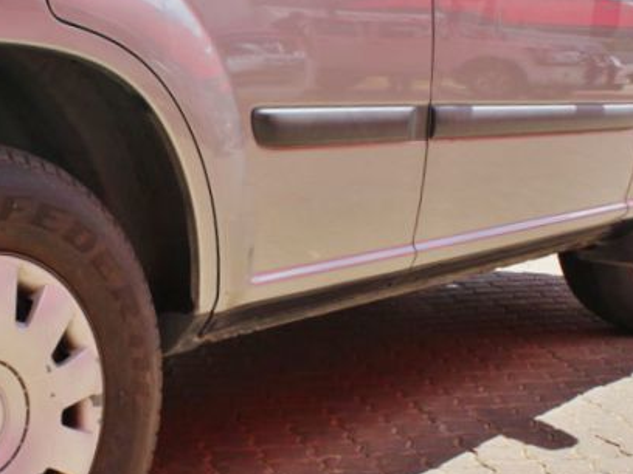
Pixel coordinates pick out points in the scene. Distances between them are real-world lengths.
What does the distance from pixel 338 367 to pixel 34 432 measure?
215 centimetres

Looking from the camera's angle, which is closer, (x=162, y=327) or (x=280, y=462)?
(x=162, y=327)

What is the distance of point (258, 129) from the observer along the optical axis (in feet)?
8.01

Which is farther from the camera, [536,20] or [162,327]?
[536,20]

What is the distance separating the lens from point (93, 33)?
2066mm

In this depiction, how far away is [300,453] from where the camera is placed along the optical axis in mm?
3273

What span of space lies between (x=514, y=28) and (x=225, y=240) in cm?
113

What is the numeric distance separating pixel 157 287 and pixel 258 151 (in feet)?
1.18

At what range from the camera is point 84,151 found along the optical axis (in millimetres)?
2374

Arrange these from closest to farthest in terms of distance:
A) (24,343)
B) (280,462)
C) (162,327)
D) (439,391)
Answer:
(24,343) → (162,327) → (280,462) → (439,391)

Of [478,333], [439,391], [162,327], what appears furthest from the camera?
[478,333]

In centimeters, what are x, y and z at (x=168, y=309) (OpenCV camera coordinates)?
(-30, 15, 251)

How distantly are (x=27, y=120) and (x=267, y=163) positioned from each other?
1.57ft

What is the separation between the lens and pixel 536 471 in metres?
3.18

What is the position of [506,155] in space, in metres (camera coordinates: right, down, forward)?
(0.49, -0.21, 3.26)

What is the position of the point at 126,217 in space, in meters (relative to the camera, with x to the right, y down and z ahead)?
(-0.38, -0.04, 2.50)

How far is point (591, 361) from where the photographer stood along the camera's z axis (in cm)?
428

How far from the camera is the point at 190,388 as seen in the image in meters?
3.87

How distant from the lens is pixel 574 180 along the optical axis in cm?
366

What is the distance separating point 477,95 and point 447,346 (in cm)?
157

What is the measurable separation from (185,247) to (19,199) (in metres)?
0.52

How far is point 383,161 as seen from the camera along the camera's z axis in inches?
111

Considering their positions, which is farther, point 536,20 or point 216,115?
point 536,20
